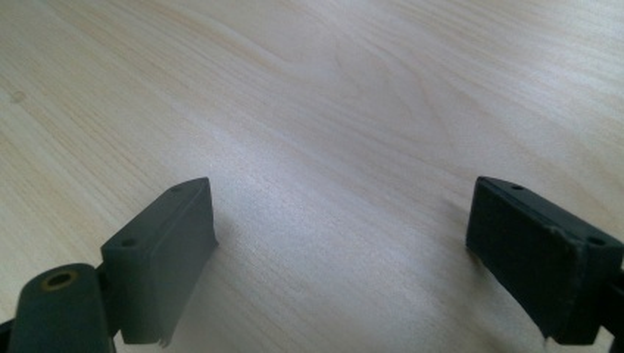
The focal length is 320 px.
[request] Who's farther from the camera here, point <396, 339> or point <36, 56>?
[reply] point <36, 56>
[request] distance camera point <351, 259>
Give it in centimeters.
[reply] about 10.0 cm
[request] what depth is point <193, 149> at
Give it in centimeters.
[reply] about 11.7 cm
[request] What distance separates point <69, 21> from the camera? Give it in centimeters.
[reply] about 14.8 cm
[request] Looking at this photo, what's the depth of point <218, 321>? Give it in centimeters.
[reply] about 9.3 cm
[request] i need the depth for point <481, 161>
Give it in centimeters.
[reply] about 11.4 cm
